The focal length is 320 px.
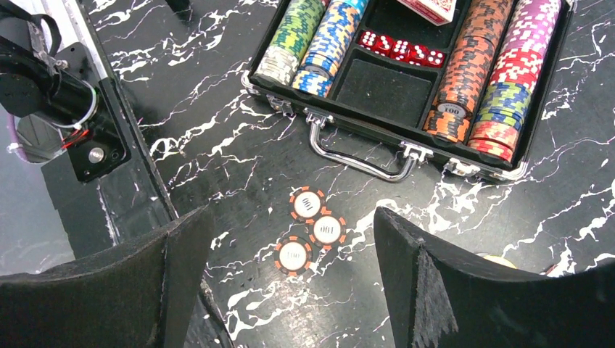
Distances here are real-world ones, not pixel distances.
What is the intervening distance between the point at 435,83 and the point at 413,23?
0.091 meters

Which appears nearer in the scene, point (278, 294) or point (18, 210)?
point (278, 294)

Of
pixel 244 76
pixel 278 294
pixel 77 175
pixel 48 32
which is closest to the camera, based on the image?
pixel 278 294

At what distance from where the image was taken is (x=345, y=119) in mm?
318

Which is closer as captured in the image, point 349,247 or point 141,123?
point 349,247

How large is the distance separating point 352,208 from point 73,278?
0.927 feet

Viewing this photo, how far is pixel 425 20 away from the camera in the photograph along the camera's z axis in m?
0.361

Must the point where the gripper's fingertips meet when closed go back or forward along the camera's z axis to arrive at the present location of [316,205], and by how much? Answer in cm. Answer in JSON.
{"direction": "forward", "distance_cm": 18.4}

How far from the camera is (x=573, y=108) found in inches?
12.73

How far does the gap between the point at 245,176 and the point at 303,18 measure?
0.605 feet

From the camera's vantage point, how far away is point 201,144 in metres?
0.372

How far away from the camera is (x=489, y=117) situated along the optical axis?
0.290 metres

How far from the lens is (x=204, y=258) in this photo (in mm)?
139

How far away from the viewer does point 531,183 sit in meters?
0.312

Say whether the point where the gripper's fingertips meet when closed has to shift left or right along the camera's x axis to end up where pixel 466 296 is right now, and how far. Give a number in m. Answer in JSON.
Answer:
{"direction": "right", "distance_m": 0.040}

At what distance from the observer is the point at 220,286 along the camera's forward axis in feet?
1.085

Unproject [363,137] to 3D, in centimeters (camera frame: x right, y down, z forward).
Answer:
(6.1, -4.4, 34.7)

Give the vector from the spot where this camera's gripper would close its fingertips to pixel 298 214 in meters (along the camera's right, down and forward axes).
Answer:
(-0.002, 0.022, 0.184)

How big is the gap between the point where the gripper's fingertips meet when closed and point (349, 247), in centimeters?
18.8

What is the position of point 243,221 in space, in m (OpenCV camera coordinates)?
(-0.071, 0.048, 0.344)

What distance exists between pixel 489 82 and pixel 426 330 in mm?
301

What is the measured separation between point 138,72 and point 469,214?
1.421ft

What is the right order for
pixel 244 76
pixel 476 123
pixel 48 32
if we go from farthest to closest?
pixel 48 32 > pixel 244 76 > pixel 476 123

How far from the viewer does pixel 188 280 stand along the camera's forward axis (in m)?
0.120

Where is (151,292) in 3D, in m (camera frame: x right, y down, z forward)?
(-0.046, 0.034, 0.092)

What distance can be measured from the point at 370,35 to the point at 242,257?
0.278 meters

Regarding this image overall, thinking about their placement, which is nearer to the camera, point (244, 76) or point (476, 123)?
point (476, 123)
